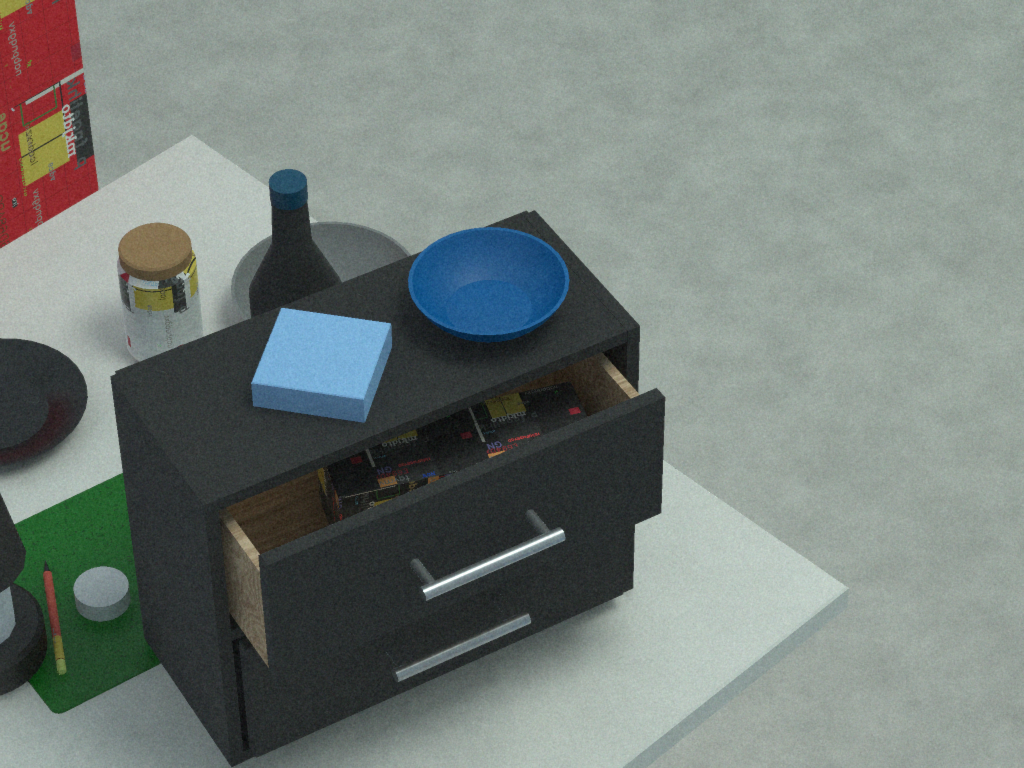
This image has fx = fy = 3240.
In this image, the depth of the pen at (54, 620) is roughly 8.5 ft.
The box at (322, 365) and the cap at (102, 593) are 1.2 ft apart.
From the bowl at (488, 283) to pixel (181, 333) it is 1.4 ft.
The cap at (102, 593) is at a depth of 8.6 ft.
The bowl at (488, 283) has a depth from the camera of 8.1 ft.
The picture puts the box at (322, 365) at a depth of 7.8 ft.
